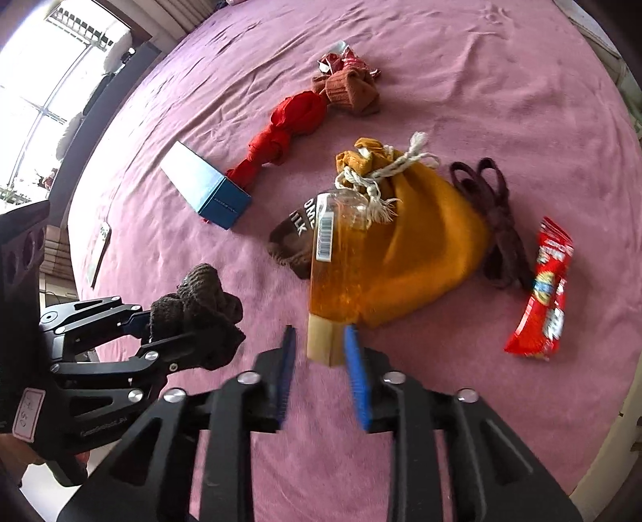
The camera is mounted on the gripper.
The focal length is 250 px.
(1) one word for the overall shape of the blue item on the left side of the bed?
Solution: box
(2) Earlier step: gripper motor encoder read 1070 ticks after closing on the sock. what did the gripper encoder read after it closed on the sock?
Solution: It read 1070 ticks.
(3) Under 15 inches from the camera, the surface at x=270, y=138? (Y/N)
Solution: Y.
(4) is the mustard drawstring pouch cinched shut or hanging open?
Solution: cinched shut
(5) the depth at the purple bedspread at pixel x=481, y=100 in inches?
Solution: 6.9 inches.
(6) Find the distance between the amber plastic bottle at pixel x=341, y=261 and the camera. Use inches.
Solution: 6.3 inches.
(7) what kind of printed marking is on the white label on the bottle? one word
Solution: barcode
